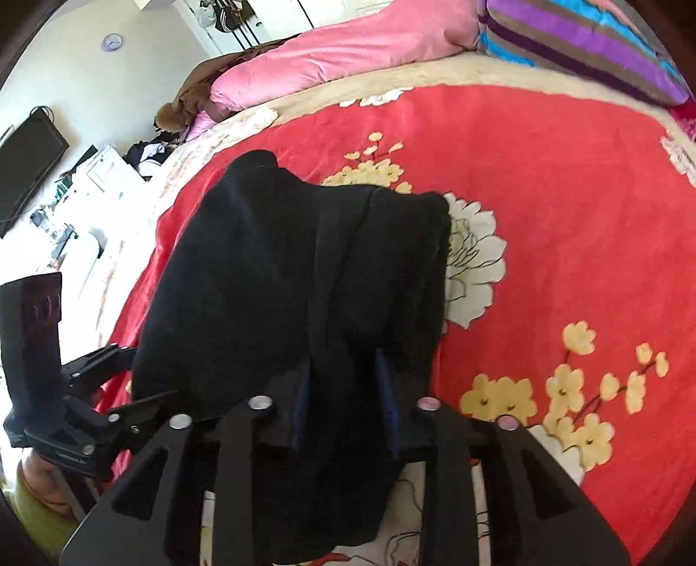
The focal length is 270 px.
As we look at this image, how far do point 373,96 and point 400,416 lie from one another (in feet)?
1.368

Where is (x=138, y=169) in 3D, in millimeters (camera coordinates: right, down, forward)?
(-1366, -774, 1233)

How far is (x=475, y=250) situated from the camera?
6.35 inches

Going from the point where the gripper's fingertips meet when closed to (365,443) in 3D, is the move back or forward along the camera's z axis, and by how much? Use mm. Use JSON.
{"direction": "back", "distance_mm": 28}

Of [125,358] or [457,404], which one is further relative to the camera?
[125,358]

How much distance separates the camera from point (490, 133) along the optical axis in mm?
207

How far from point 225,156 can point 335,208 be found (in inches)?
15.02

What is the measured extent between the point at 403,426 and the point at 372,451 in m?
0.044

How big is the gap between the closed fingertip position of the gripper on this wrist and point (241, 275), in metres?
0.075

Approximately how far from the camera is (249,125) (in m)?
0.541

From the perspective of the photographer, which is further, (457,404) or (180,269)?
(180,269)

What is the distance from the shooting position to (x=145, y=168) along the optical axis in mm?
1248

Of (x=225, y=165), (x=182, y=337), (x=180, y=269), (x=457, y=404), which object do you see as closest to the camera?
(x=457, y=404)

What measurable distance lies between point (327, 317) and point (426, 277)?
5.4 cm

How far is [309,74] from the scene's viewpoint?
20.35 inches

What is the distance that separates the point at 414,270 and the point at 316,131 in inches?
11.72

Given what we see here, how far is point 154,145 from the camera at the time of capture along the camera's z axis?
4.192 feet

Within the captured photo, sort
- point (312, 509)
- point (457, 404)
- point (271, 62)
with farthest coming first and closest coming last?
point (271, 62) → point (457, 404) → point (312, 509)

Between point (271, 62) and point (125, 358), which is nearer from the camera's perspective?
point (125, 358)

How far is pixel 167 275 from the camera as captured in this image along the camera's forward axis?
168 millimetres

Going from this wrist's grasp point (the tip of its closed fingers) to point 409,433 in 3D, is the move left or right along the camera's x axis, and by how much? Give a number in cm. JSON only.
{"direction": "right", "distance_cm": 1.8}

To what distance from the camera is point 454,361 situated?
5.17 inches

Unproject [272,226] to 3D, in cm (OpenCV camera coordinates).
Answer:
(-4.2, -3.5, 14.9)

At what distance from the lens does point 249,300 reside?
13.6cm

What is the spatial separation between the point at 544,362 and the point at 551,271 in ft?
0.194

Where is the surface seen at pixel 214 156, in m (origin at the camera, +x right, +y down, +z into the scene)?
(-0.256, -0.254, 0.433)

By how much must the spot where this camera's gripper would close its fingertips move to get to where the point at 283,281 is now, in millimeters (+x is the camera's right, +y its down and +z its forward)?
(-32, -39, 4)
